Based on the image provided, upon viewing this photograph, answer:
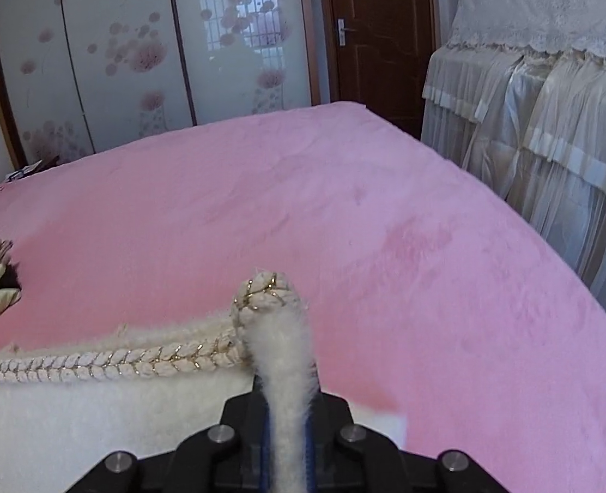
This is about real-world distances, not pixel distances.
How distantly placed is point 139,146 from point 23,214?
19.84 inches

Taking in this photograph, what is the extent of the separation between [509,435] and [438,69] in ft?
5.356

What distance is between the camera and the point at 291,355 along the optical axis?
96 millimetres

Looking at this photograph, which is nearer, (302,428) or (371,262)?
(302,428)

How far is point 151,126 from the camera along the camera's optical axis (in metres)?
1.785

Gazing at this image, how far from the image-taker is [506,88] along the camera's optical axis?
908 millimetres

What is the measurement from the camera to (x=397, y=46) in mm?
2199

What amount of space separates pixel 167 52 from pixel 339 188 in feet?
5.402

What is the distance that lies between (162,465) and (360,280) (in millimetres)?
311

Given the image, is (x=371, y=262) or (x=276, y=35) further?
(x=276, y=35)

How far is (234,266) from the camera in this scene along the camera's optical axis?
0.401 m

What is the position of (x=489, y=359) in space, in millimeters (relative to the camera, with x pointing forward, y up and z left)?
(249, -95, -166)

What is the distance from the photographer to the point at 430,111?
1.521m

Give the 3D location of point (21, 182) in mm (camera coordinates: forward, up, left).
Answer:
(1112, 339, 1283)

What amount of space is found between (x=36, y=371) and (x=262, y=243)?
0.311 meters

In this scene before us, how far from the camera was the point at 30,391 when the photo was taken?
0.187 m

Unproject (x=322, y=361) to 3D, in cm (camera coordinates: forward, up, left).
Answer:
(27.0, -9.7, -1.7)

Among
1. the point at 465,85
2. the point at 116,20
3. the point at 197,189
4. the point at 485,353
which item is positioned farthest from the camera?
the point at 116,20

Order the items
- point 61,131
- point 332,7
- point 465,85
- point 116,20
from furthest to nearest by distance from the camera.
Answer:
point 332,7
point 61,131
point 116,20
point 465,85

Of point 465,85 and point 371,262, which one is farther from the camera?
point 465,85

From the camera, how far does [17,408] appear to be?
0.568ft

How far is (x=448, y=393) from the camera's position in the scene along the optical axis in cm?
22.9

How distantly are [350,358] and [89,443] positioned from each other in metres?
0.216
